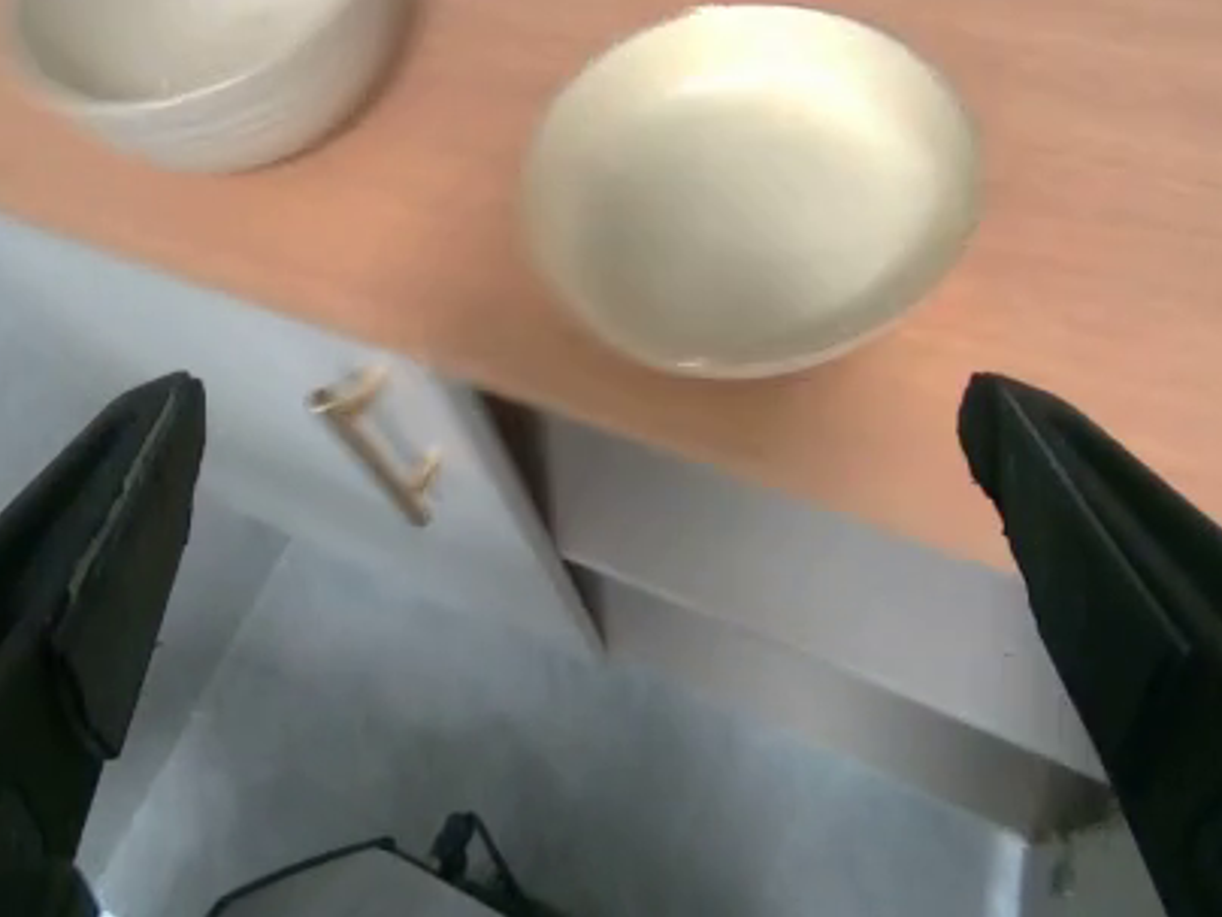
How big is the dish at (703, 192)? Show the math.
Actual size ≈ 13.4 cm
Opposite edges: (524, 192), (978, 192)
Apparent size = 978 - 524 = 454 px
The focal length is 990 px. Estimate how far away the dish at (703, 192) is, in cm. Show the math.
Distance = focal length × actual size / apparent size = 990 × 13.4 / 454 = 29.2 cm
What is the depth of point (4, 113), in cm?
40.4
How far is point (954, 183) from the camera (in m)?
0.289
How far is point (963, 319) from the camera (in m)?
0.268
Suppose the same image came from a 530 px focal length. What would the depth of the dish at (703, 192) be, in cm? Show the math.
Distance = focal length × actual size / apparent size = 530 × 13.4 / 454 = 15.6 cm
